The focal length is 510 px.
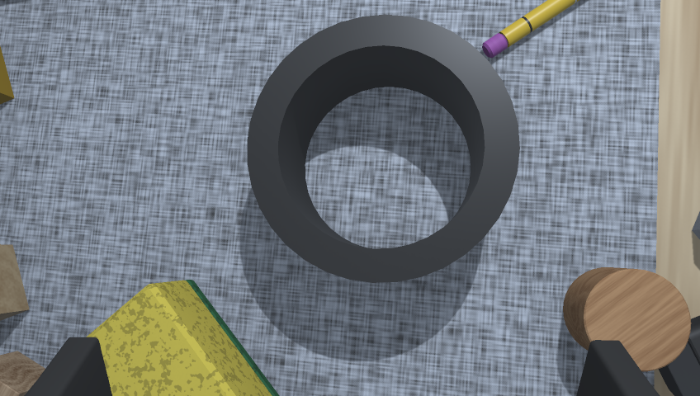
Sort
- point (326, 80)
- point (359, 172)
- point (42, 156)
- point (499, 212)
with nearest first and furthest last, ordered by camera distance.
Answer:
1. point (499, 212)
2. point (326, 80)
3. point (359, 172)
4. point (42, 156)

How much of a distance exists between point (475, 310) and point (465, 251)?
0.055 metres

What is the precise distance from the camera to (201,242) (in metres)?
0.243

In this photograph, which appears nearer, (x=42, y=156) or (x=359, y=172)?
(x=359, y=172)

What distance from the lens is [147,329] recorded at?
0.661 ft

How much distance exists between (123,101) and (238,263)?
0.332 feet

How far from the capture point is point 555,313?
22.0cm

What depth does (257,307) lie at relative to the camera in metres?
0.237

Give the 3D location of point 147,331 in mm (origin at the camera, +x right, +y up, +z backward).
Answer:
(-79, -52, -202)

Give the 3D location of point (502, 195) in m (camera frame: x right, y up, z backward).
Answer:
(0.054, 0.001, -0.181)

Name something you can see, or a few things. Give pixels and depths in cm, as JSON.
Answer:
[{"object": "cylinder", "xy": [629, 313], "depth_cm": 19.0}]

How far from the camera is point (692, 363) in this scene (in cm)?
19.9

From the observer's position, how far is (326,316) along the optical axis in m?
0.232

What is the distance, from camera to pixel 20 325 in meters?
0.250

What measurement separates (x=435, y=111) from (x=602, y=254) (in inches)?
3.75

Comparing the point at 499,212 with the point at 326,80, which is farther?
the point at 326,80

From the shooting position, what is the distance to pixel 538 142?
0.229 m

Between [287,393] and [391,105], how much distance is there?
140 millimetres
